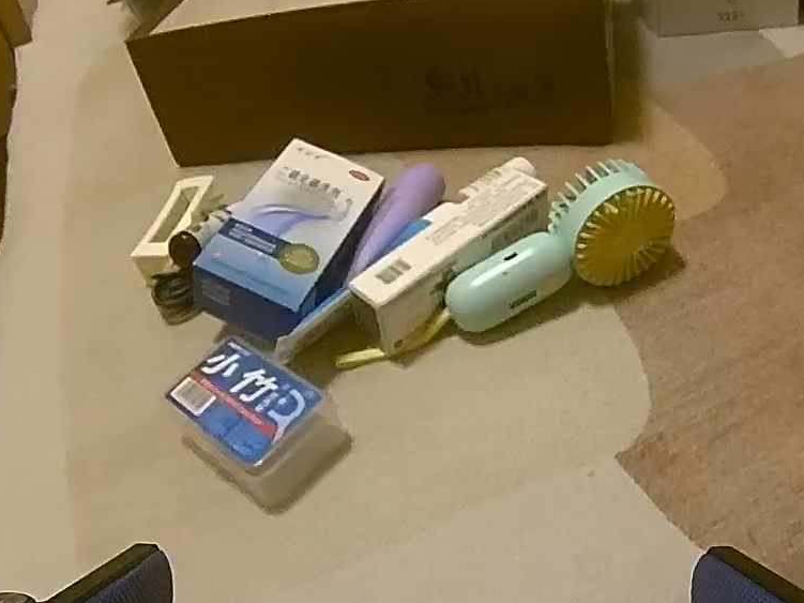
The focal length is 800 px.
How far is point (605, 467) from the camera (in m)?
0.35
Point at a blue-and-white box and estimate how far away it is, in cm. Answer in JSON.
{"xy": [275, 260], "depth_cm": 42.5}
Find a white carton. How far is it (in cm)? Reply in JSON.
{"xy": [501, 207], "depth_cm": 42.9}
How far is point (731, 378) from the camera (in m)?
0.37
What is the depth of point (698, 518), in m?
0.32
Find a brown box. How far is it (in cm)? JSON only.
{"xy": [412, 28], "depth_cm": 48.2}
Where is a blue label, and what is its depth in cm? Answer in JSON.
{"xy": [246, 400], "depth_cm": 37.7}
